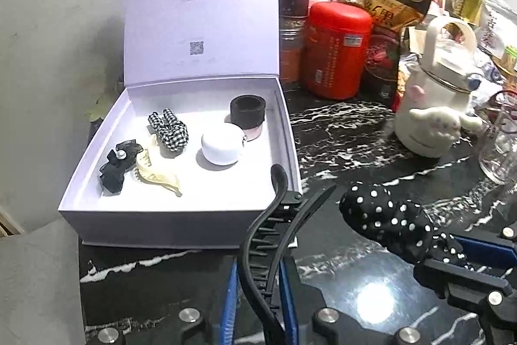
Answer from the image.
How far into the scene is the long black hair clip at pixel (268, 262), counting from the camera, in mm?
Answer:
Approximately 126mm.
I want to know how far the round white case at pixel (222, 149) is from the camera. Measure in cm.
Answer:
Approximately 28.4cm.
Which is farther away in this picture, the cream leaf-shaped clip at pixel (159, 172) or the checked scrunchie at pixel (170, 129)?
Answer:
The checked scrunchie.
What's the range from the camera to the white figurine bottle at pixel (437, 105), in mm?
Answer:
Approximately 257mm.
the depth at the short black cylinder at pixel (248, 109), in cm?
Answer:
Approximately 30.0cm.
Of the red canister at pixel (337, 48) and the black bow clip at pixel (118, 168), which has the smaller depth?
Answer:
The black bow clip.
